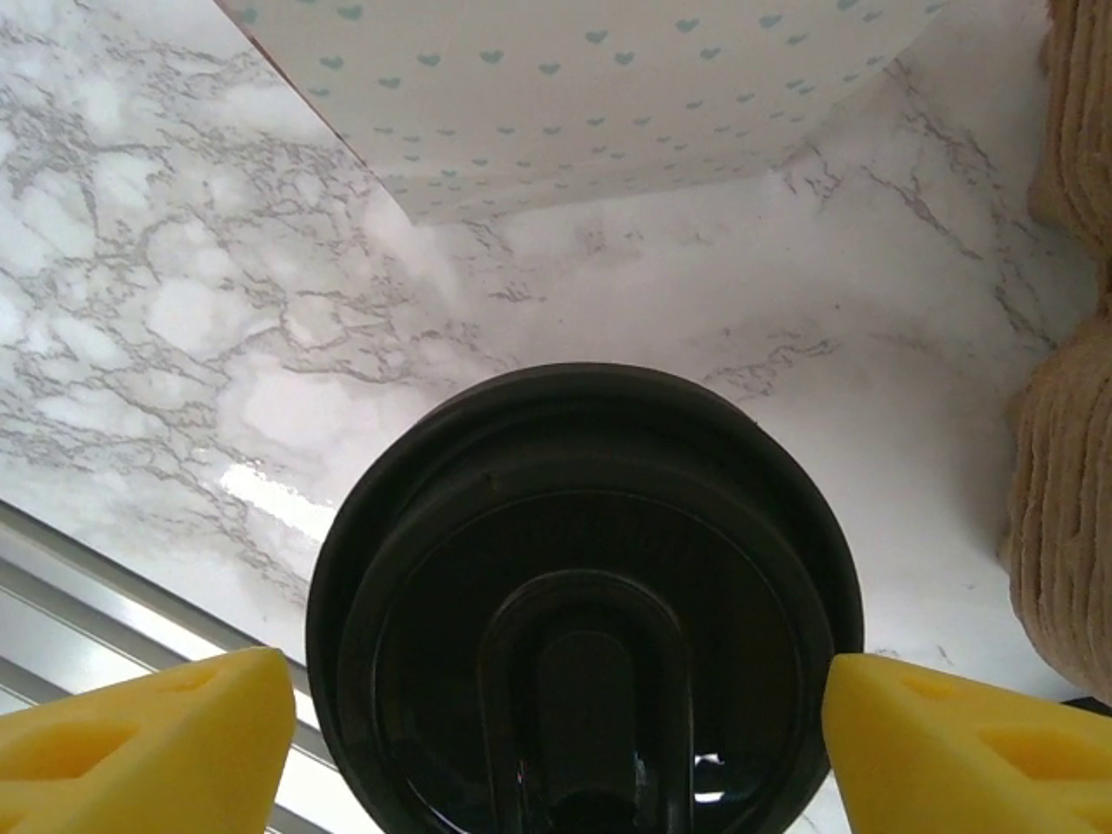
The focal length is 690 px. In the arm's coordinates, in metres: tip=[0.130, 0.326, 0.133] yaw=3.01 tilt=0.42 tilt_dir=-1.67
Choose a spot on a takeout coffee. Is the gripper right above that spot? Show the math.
Takeout coffee: at (582, 522)
Going straight down, the gripper lands at: (559, 682)
Error right in the image ≈ 0.003 m
Error up in the image ≈ 0.022 m
Image right, in the arm's axes = (cos(yaw), sin(yaw)) = (cos(3.01), sin(3.01)) = (-0.991, 0.131)
Image up, in the arm's axes = (-sin(yaw), cos(yaw)) = (-0.131, -0.991)
Move = error right × image right + error up × image up = 0.003 × (-0.991, 0.131) + 0.022 × (-0.131, -0.991) = (-0.006, -0.021) m
Goal = tip + move = (0.130, 0.326) + (-0.006, -0.021) = (0.124, 0.305) m
Distance to move = √((-0.006)² + (-0.021)²) = 0.022 m
Lined up (within 0.02 m)? 0.022 ≥ 0.02, so no
